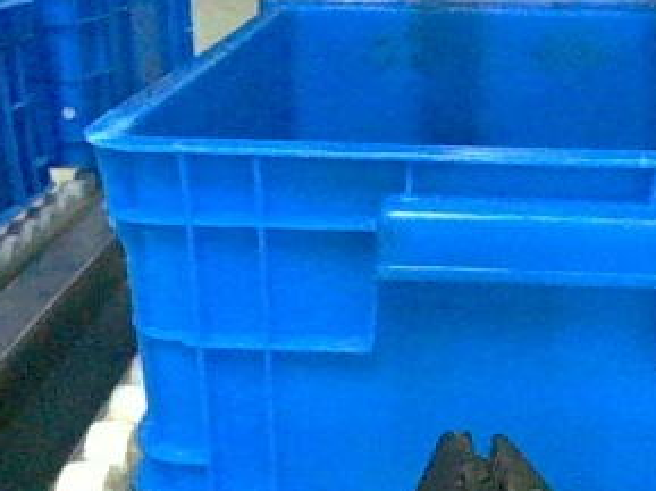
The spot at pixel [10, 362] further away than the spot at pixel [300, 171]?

Yep

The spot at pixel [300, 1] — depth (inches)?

27.8 inches

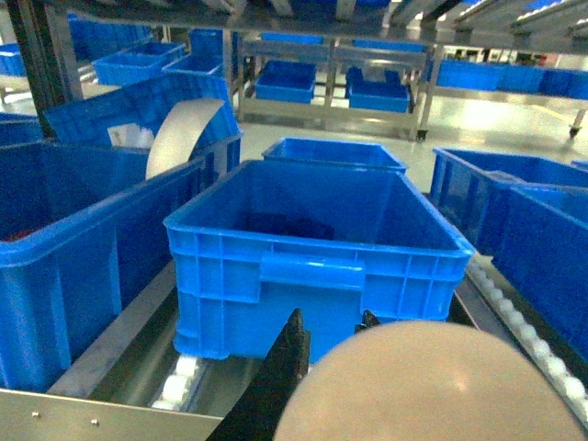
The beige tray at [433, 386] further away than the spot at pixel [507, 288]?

Nope

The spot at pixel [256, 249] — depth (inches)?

14.2 inches

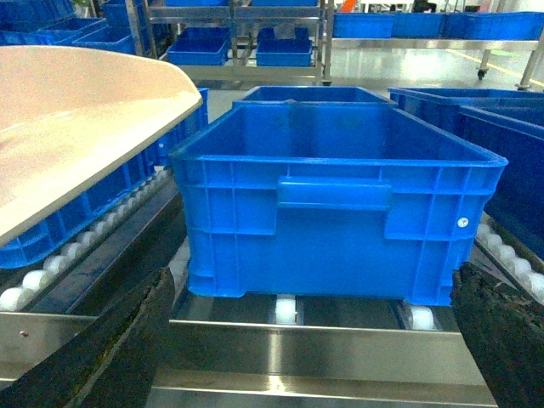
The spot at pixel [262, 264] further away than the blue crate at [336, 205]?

Yep

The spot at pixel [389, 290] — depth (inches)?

14.5 inches

